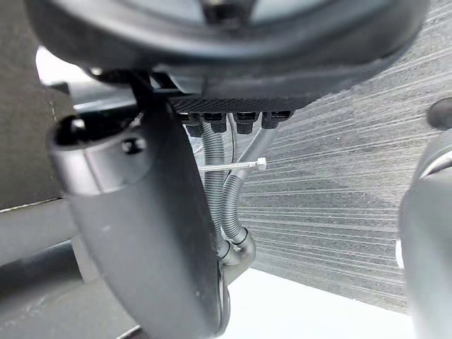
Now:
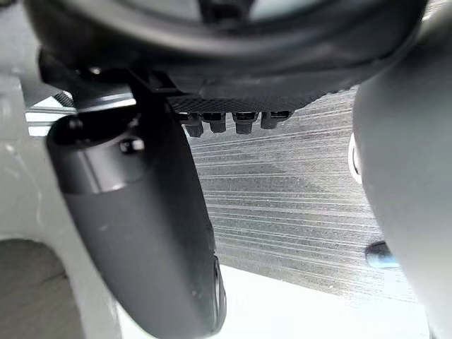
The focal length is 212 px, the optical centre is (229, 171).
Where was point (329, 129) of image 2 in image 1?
[395, 140]
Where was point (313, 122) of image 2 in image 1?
[374, 133]
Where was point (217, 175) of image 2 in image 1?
[272, 192]
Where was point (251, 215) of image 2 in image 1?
[313, 232]
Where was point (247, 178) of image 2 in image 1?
[305, 194]
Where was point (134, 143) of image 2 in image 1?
on the gripper
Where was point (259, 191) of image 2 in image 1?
[319, 207]
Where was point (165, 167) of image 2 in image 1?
on the gripper
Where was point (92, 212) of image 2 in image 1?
on the gripper
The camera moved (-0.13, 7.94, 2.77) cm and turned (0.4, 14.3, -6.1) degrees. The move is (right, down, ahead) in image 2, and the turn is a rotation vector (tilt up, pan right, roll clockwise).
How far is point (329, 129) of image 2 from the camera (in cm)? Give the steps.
Match in image 1: (395, 140)
Lens distortion: small
With the camera's turn undone = (395, 140) rotated by (-0.4, -14.3, 6.1) degrees = (324, 158)
Parallax in y = 158 - 129 = 29 px
Pixels from centre = 158 - 171 = -13 px
Depth = (focal length * move down - pixels from centre * move ahead) / parallax = (212 * 7.94 - (-13) * 2.77) / 29 = (1683.28 - (-36.01)) / 29 = 1719.29 / 29 = 59.3 cm
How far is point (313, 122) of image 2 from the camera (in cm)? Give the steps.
Match in image 1: (374, 133)
Lens distortion: small
With the camera's turn undone = (374, 133) rotated by (-0.4, -14.3, 6.1) degrees = (309, 150)
Parallax in y = 150 - 122 = 28 px
Pixels from centre = 150 - 171 = -21 px
Depth = (focal length * move down - pixels from centre * move ahead) / parallax = (212 * 7.94 - (-21) * 2.77) / 28 = (1683.28 - (-58.17)) / 28 = 1741.45 / 28 = 62.2 cm
